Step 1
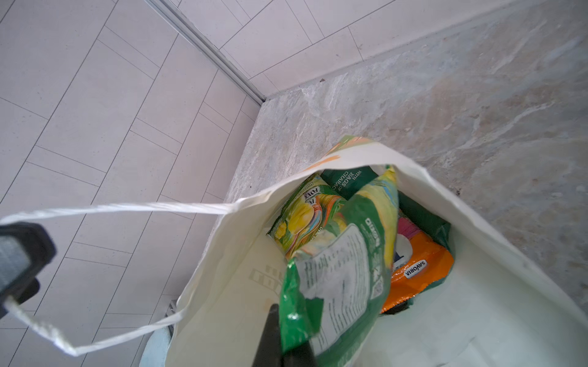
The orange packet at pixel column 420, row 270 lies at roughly 8 inches from the camera.
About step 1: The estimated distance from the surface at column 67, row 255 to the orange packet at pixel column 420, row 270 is 30 inches.
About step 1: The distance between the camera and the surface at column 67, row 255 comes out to 20 inches.
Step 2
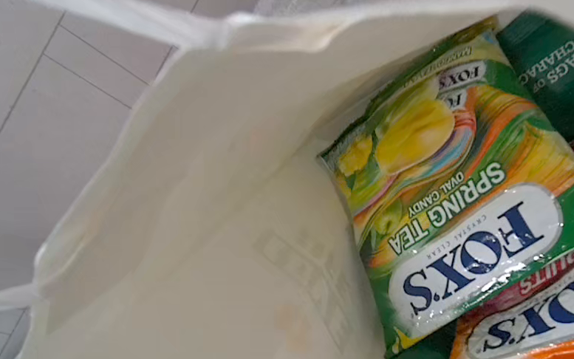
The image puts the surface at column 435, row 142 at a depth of 10 inches.
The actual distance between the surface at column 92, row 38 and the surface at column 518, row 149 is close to 23 inches.
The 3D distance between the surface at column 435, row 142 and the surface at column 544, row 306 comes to 4 inches.
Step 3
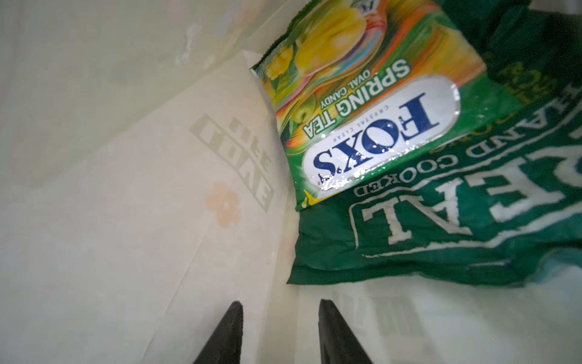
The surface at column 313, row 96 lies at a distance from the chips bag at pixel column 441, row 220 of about 4 inches.
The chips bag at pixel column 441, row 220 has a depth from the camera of 4 inches.
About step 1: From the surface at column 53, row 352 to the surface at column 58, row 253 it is 10 inches.
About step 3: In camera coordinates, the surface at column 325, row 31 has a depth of 6 inches.
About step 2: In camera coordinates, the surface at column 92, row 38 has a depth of 27 inches.
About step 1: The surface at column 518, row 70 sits 11 inches from the camera.
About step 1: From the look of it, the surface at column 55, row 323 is 20 inches from the camera.
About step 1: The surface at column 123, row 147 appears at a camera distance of 22 inches.
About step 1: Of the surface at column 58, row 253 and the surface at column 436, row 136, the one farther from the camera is the surface at column 58, row 253.
